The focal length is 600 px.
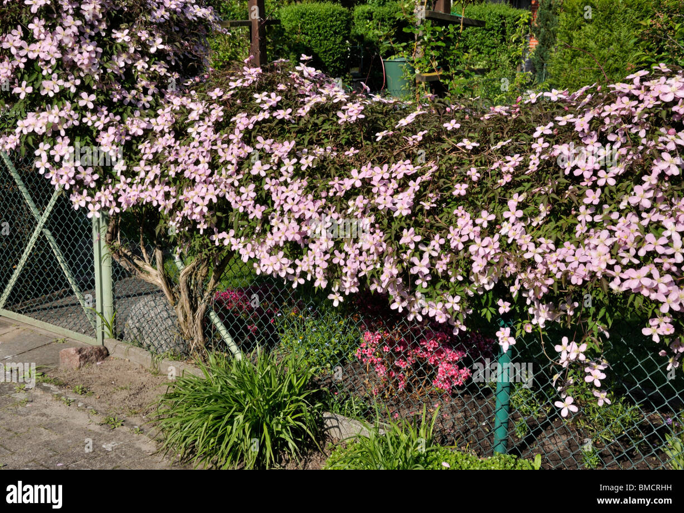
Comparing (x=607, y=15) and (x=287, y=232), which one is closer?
(x=287, y=232)

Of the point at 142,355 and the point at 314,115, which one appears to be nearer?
the point at 314,115

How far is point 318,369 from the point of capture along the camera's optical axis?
367 cm

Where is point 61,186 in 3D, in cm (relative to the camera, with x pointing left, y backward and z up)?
(208, -445, 52)

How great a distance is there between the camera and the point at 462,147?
291cm

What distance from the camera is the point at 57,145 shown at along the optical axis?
3968mm

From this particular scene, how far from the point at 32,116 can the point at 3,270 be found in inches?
88.7

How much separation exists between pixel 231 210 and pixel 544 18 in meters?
11.4

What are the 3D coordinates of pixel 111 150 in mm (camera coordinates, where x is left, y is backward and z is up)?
(1490, -3874, 686)

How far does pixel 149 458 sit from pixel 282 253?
1410 millimetres

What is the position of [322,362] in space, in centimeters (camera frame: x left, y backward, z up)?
(12, -376, -66)

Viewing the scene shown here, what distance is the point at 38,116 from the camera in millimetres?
4015

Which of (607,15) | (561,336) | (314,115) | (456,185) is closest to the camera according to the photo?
(456,185)

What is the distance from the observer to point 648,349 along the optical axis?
439 cm

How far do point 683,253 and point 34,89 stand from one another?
4016 millimetres

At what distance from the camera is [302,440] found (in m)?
3.34

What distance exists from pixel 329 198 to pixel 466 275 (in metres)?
0.81

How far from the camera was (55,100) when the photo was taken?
4016 mm

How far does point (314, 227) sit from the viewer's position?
312 cm

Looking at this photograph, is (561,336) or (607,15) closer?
(561,336)

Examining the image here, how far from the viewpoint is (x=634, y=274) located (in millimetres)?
2401

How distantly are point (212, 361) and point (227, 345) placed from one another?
0.49 meters

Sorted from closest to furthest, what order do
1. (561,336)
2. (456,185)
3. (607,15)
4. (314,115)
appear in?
1. (456,185)
2. (314,115)
3. (561,336)
4. (607,15)
